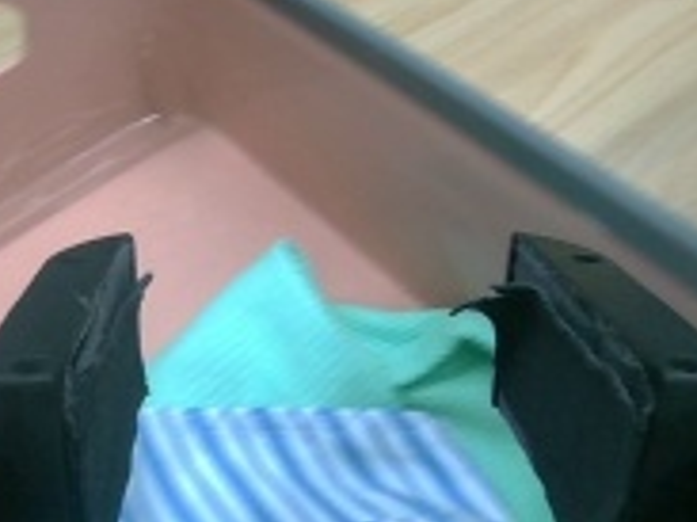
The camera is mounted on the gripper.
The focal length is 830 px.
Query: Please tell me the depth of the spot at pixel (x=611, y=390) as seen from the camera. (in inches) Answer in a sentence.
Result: Seen from the camera, the spot at pixel (x=611, y=390) lies at a depth of 3.3 inches.
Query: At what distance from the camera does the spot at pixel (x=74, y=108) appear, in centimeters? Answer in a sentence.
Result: The spot at pixel (x=74, y=108) is at a depth of 30.6 centimeters.
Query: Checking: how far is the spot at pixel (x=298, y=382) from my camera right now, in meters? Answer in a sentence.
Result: From where the picture was taken, the spot at pixel (x=298, y=382) is about 0.222 meters away.
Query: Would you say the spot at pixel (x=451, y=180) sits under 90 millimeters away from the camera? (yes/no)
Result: no
